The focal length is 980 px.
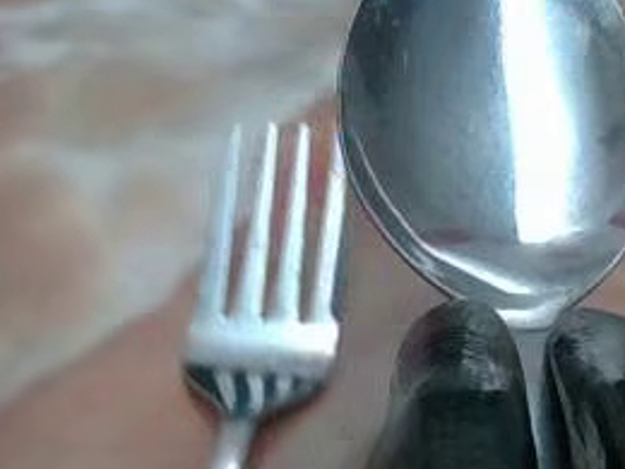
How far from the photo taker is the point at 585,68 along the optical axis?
0.421ft

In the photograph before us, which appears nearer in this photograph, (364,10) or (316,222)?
(364,10)

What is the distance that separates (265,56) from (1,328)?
0.092m

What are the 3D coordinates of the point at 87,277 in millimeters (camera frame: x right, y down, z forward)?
(-38, 8, 170)

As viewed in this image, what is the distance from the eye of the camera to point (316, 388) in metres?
0.149

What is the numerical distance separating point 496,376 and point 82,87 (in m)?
0.153

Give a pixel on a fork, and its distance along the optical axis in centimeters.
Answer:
(234,434), 14.2 centimeters

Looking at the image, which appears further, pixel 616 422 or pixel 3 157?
pixel 3 157

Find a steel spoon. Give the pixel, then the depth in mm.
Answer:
(501,107), 126 mm

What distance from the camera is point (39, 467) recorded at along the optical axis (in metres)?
0.141

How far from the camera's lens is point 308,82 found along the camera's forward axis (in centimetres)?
21.5

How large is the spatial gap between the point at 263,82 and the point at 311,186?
0.039m

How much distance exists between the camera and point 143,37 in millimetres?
229

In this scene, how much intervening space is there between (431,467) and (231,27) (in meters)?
0.179

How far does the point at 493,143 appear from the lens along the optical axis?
125 mm

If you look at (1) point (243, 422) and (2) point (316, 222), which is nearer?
(1) point (243, 422)

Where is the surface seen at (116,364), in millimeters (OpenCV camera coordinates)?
(-30, 21, 155)

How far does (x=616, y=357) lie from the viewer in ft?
0.261

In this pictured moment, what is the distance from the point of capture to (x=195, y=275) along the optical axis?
169mm
